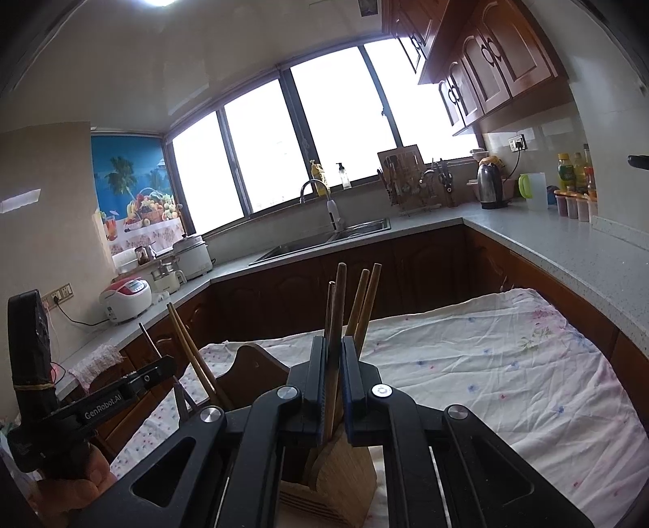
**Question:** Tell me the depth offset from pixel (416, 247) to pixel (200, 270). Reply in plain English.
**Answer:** Along the optical axis, pixel (200, 270) is offset behind pixel (416, 247) by 53 cm.

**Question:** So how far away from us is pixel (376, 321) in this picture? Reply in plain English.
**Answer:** The z-distance from the camera to pixel (376, 321) is 47 cm.

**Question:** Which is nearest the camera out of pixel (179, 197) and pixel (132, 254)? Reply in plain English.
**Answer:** Looking at pixel (179, 197) and pixel (132, 254), what sits nearer the lens is pixel (132, 254).

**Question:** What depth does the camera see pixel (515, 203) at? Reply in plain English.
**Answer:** The estimated depth of pixel (515, 203) from the camera is 98 cm.

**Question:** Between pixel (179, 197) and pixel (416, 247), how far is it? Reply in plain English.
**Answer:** The Euclidean distance from pixel (416, 247) to pixel (179, 197) measures 216 cm.

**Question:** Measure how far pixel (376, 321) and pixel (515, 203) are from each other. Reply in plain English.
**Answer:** A straight line from pixel (376, 321) to pixel (515, 203) would be 110 cm long.

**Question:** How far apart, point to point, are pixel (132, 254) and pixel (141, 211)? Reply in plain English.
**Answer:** The direct distance between pixel (132, 254) and pixel (141, 211) works out to 46 cm.

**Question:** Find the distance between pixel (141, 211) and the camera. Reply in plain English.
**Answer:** The camera is separated from pixel (141, 211) by 158 cm.

